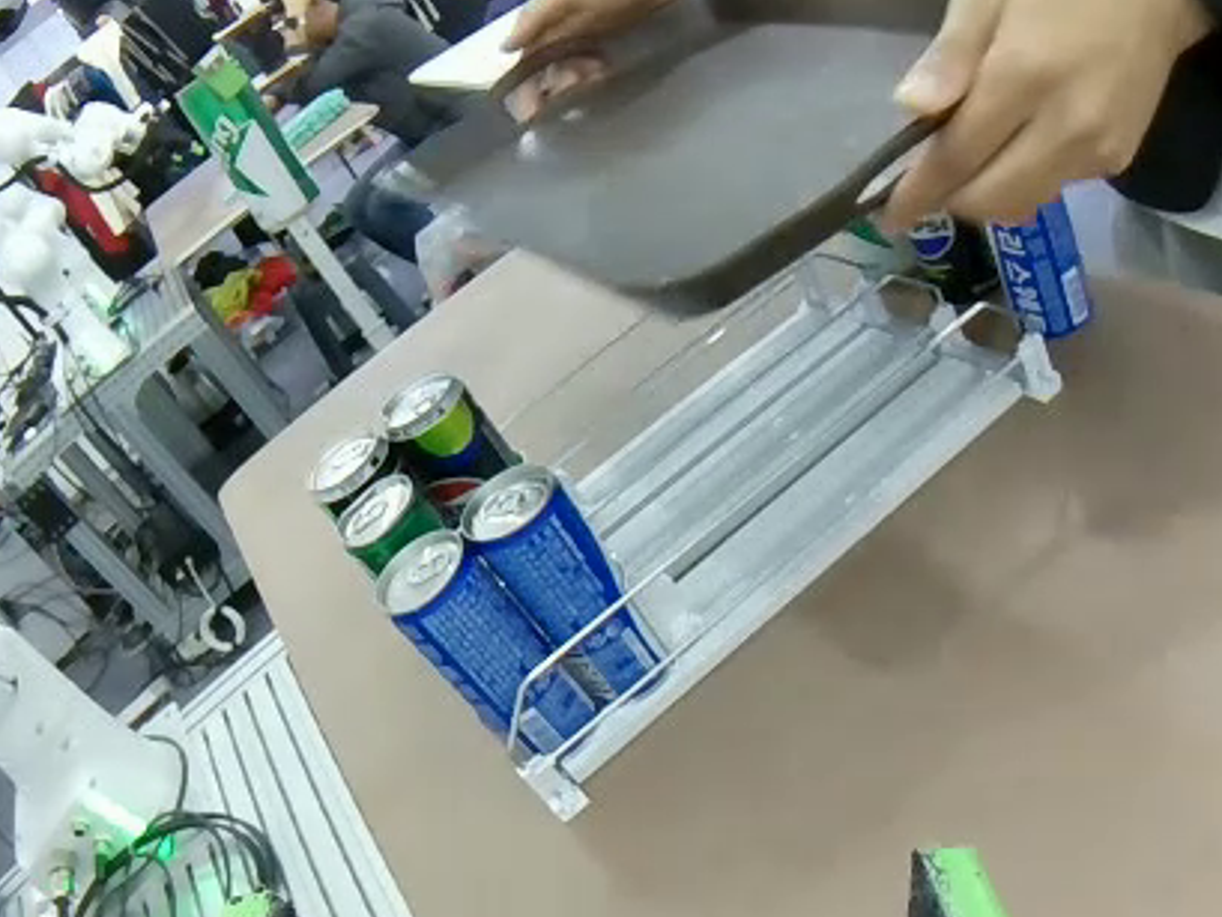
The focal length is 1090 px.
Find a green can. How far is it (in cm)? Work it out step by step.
Pixel: (392, 512)
Endpoints: (347, 550), (422, 496)
Size in pixels = sqrt((422 - 347)^2 + (550 - 496)^2) = 92 px
True size ≈ 4.8 cm
Depth = focal length * true size / size in pixels = 1090 * 4.8 / 92 = 56.9 cm
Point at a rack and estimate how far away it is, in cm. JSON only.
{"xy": [778, 437], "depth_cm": 67.8}
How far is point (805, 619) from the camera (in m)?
0.572
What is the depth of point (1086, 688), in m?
0.465
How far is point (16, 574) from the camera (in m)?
2.973
